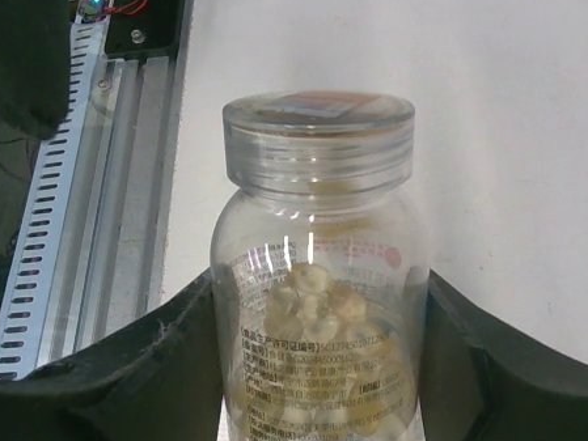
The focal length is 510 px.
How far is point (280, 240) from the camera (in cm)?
9.8
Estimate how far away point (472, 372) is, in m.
0.086
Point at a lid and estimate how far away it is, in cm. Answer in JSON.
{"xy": [304, 141], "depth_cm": 8.9}
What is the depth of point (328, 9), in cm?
46.8
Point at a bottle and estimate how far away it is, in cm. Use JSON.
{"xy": [318, 259], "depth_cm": 9.6}
